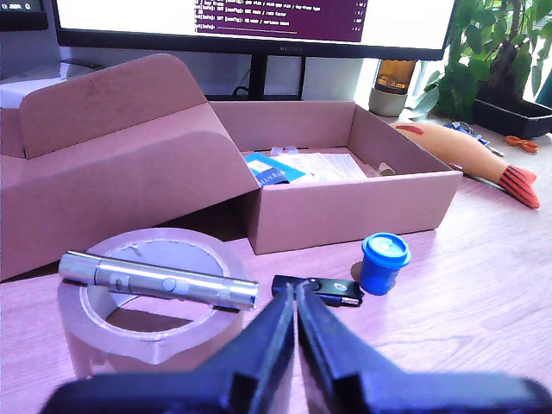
**Give me the depth of the tape roll seen at <90, 331>. Answer in inches. Just the number.**
8

**Checking: how far is the small blue cup seen at <384, 261> from my camera right now, in inches? Just the number.**
12

**How much distance separates the camera from the spot at <78, 209>, in inches? Just the number.**
10

**closer one? the spot at <105, 185> / the spot at <326, 103>**
spot at <105, 185>

**distance camera the spot at <323, 217>
Answer in inches. Just the number.**
13

**Range to the spot at <388, 28>, in inches? Just the number.**
22

